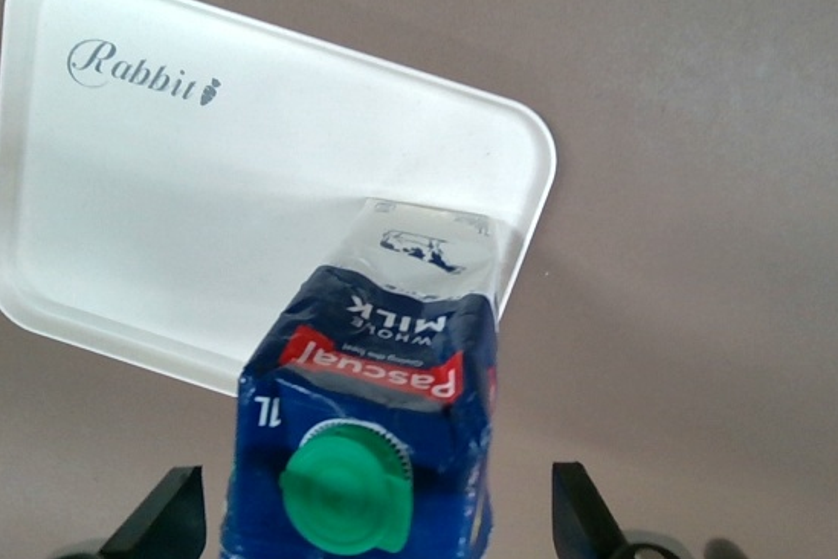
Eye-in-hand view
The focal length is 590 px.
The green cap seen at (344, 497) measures 3.1 cm across.
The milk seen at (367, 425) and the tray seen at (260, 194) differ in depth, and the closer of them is the milk.
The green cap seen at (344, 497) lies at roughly 13.8 cm from the camera.
